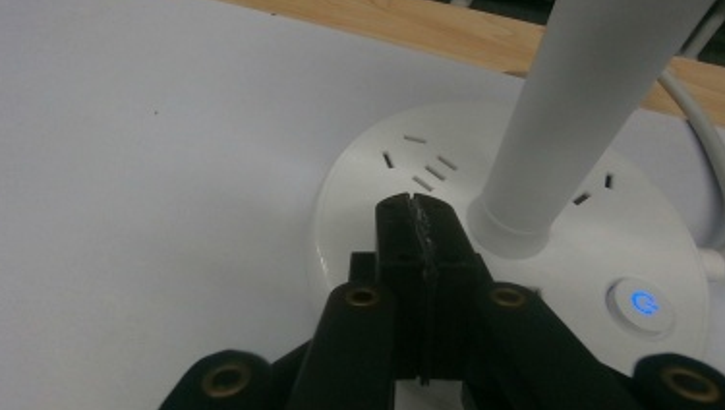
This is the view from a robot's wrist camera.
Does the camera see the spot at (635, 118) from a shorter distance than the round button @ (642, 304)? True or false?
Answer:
false
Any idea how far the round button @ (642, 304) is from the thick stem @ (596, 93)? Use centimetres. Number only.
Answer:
6.5
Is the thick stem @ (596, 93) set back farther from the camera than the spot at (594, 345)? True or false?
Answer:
false
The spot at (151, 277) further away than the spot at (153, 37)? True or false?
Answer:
false
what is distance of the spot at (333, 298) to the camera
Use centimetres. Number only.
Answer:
7.1
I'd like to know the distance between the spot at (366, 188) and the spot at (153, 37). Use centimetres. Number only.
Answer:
16.9
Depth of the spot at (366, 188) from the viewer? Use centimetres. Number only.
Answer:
13.2
